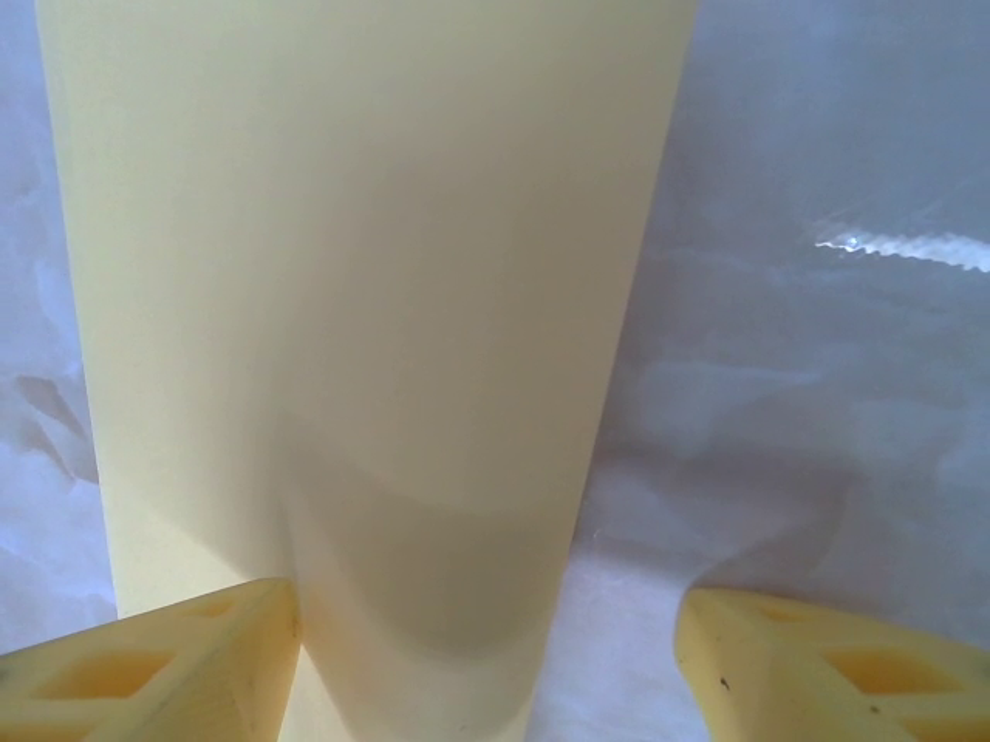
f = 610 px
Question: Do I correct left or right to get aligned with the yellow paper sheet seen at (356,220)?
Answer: left

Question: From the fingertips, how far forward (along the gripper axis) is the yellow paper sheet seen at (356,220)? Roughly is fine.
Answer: about 1 cm

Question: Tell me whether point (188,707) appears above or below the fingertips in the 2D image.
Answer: below

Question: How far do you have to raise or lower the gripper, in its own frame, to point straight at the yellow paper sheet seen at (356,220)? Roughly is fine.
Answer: up by 6 cm

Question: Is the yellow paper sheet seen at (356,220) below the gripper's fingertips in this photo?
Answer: no

